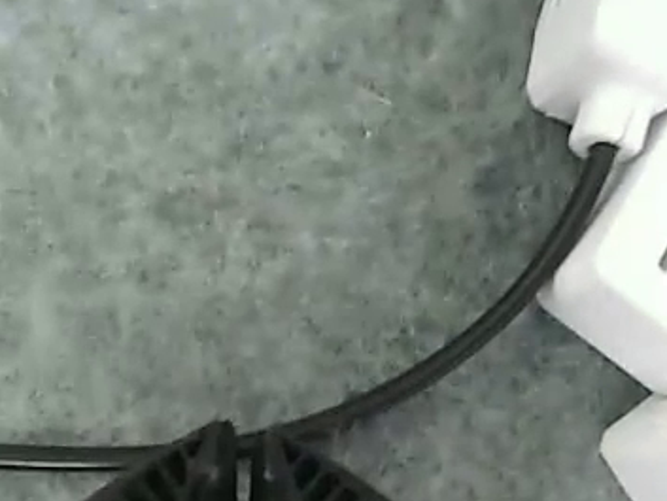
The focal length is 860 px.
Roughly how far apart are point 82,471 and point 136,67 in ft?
0.211

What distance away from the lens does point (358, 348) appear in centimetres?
13.8

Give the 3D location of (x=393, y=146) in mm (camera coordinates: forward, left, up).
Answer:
(144, -10, 17)

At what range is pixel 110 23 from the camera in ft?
0.456

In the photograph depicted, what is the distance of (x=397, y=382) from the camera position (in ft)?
0.441

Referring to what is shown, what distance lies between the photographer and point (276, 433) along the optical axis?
0.126 metres

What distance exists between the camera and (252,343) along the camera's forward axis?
0.446 feet

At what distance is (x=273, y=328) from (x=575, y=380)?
0.171ft

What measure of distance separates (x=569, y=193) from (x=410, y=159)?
28mm

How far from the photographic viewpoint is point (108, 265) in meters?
0.134

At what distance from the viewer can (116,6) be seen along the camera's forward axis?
0.139m

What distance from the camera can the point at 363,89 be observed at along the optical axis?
0.474ft

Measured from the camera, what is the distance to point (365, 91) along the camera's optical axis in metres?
0.144

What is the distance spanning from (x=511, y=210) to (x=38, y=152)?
0.254ft

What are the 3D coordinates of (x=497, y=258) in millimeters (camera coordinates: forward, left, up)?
(144, -27, -1)

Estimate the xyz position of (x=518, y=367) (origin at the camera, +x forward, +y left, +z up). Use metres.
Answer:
(0.144, -0.031, -0.020)

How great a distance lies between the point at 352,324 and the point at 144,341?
0.033 metres
